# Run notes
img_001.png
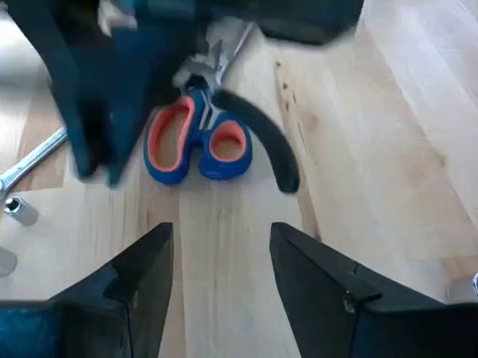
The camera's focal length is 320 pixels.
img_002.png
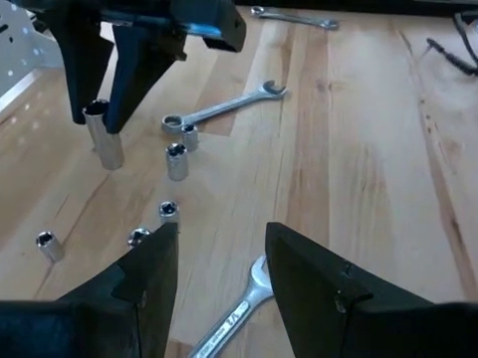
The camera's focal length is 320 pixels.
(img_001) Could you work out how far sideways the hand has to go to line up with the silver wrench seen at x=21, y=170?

Left by 5.7 in

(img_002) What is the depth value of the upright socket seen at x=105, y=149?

10.0 in

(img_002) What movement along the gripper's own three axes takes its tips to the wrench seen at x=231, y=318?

Right by 0.4 in / down by 3.2 in / forward by 1.9 in

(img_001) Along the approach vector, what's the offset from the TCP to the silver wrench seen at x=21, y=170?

5.4 in

